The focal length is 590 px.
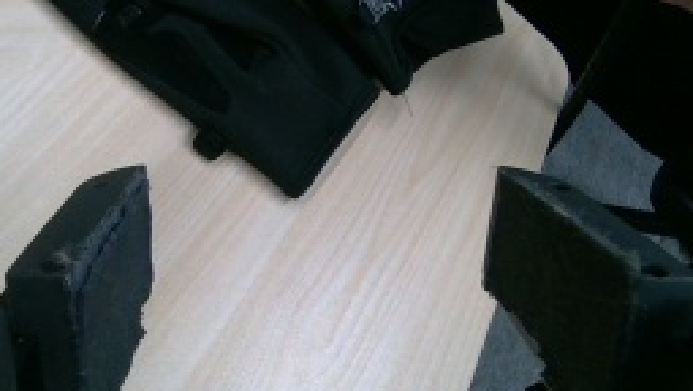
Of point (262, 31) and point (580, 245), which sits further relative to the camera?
point (262, 31)

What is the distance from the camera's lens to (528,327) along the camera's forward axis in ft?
0.31

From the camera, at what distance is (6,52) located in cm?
21.1

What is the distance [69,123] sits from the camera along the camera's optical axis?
214mm

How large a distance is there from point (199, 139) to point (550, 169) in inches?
50.70

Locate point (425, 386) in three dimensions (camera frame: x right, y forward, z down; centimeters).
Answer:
(3.2, 25.5, 7.9)

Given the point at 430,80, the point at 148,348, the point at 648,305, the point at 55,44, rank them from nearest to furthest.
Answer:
the point at 648,305 < the point at 148,348 < the point at 55,44 < the point at 430,80

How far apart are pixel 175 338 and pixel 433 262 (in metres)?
0.13

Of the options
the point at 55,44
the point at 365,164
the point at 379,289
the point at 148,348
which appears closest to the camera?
the point at 148,348

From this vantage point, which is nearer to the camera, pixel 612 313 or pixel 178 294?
pixel 612 313

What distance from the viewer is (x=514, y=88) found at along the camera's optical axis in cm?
38.2

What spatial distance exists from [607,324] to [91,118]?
0.20 m

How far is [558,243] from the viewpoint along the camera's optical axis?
0.282 ft

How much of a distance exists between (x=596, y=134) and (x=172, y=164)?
151.6 centimetres

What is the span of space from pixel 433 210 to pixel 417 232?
0.02 metres

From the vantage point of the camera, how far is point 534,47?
41.6 cm

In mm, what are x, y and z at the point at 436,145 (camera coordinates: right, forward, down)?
(46, 321, -27)

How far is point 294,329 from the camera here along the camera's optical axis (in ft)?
0.76

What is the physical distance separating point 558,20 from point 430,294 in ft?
0.91

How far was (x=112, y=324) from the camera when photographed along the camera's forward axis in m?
0.08

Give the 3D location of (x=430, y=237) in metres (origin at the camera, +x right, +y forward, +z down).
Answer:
(0.039, 0.291, 0.020)

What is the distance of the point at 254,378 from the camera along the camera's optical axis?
215 mm
